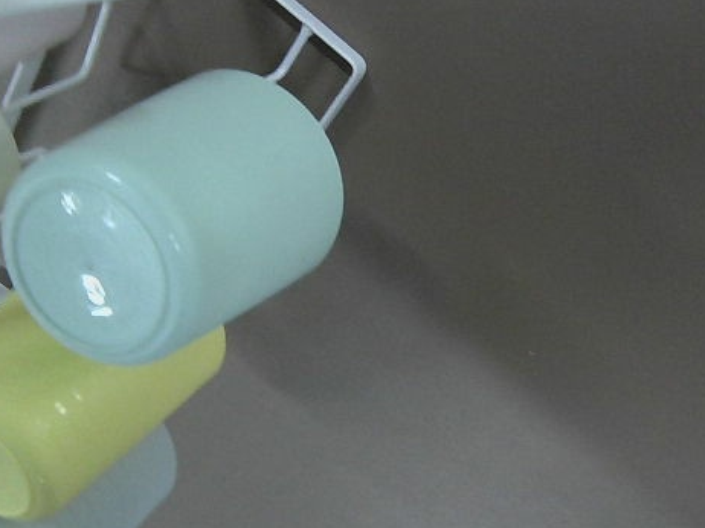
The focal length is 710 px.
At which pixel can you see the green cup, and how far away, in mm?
[176,211], 176 mm

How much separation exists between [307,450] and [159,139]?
251 millimetres

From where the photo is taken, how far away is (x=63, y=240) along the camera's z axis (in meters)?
0.182

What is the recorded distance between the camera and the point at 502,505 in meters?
0.374

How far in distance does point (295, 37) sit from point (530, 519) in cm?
26.9

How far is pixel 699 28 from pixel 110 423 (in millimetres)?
256

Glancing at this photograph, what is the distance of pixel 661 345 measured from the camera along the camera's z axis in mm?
315

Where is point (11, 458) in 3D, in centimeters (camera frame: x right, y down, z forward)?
(-10.1, 5.7, 21.8)

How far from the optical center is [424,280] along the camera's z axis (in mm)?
336

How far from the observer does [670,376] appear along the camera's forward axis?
0.320 meters

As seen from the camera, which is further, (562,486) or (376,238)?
(562,486)

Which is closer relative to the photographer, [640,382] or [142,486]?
[142,486]

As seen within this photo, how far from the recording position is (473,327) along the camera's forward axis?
33.8 centimetres

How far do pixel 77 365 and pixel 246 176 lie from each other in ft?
0.280

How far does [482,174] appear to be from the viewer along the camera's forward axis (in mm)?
308

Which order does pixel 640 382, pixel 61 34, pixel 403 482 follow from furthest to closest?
pixel 403 482 → pixel 640 382 → pixel 61 34

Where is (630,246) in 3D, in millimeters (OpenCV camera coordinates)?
(121, -8, 302)

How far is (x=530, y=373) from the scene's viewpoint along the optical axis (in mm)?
339
